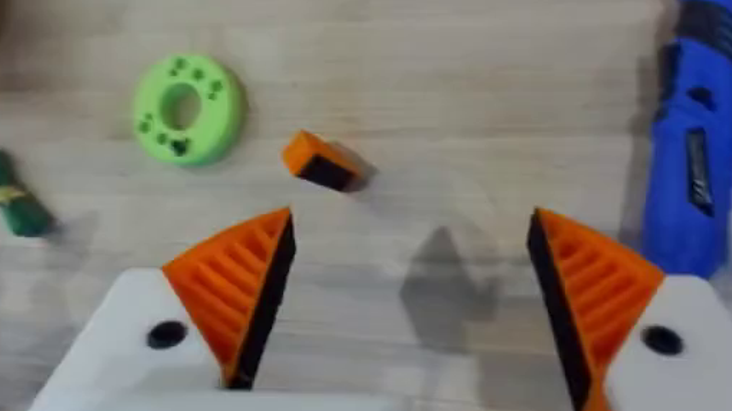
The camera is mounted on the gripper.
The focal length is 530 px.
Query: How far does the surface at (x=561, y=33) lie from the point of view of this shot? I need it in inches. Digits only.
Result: 14.1
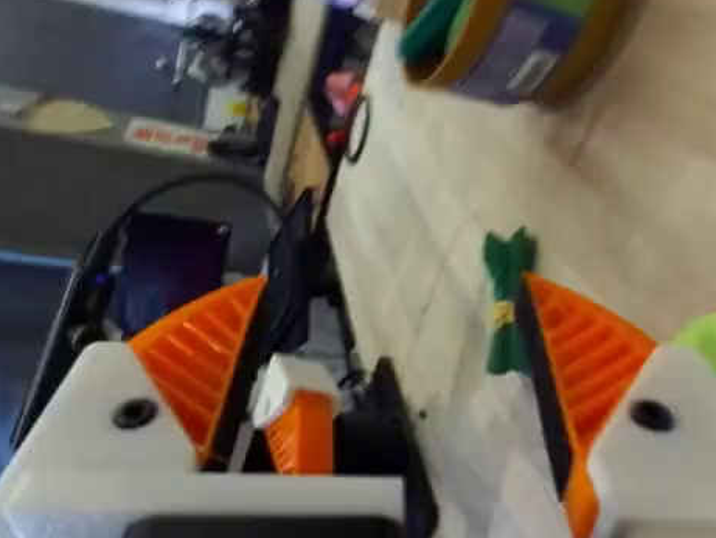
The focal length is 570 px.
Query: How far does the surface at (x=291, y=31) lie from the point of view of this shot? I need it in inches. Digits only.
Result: 98.7
